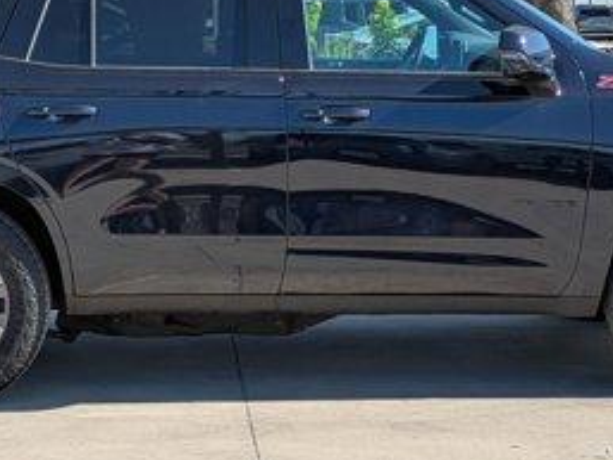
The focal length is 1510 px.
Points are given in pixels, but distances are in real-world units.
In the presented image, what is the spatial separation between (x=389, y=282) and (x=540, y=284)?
62cm

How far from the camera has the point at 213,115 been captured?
19.7 feet

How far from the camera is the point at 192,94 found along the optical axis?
602 centimetres

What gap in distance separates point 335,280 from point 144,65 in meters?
1.17

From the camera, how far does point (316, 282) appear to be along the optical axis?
6120 millimetres

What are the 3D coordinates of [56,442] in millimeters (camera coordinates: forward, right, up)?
(5813, -966, -817)

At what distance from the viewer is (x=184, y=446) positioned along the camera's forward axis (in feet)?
18.9

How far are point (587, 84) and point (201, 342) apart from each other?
246 cm

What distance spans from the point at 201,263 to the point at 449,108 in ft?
3.87

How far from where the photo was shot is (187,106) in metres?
6.00

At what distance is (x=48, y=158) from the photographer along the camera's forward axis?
19.6ft

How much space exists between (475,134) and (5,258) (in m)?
1.95

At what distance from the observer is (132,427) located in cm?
601

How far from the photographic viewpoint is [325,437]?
5.88 meters

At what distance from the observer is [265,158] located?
6.02 meters

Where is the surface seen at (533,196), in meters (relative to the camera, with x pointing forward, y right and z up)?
(6.12, 0.91, 0.14)

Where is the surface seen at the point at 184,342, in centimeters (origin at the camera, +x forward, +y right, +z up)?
(757, -61, -56)

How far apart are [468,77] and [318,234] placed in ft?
2.89
